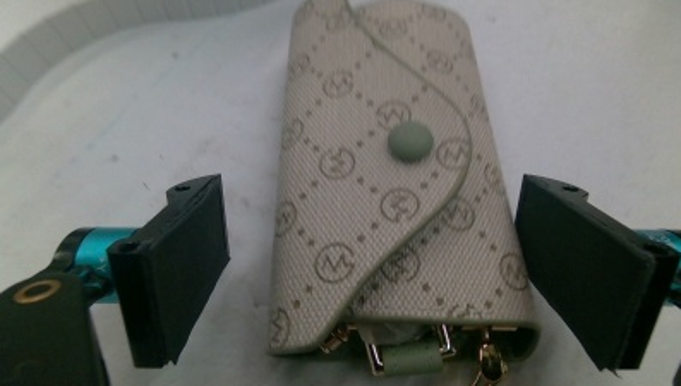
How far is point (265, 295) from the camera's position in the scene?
10.4 cm

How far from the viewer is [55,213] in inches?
4.55

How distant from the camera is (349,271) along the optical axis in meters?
0.077

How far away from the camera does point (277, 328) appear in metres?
0.078

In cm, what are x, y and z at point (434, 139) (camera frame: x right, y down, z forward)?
(2.2, -1.3, 8.9)

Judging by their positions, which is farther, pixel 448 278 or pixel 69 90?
pixel 69 90

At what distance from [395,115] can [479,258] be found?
3.9 centimetres

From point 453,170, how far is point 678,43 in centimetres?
15.3

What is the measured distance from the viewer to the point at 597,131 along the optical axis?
135 millimetres

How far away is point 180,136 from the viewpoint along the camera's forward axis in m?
0.131

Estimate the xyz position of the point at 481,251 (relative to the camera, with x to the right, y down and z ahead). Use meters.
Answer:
(0.032, 0.013, 0.084)

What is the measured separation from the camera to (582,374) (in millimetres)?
95

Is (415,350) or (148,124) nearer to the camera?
(415,350)

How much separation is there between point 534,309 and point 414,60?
0.230 feet

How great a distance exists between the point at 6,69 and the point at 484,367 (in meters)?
0.179

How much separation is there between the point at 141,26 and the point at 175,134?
0.196ft

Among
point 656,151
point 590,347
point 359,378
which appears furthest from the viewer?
point 656,151

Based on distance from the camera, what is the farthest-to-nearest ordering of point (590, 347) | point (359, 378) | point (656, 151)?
point (656, 151), point (359, 378), point (590, 347)

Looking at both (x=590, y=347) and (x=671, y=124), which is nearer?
(x=590, y=347)

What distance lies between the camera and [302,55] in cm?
11.2

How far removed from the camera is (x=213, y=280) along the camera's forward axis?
9.5cm

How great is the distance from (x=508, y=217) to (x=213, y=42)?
0.444ft

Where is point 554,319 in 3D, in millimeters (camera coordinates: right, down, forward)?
(58, 35, 101)
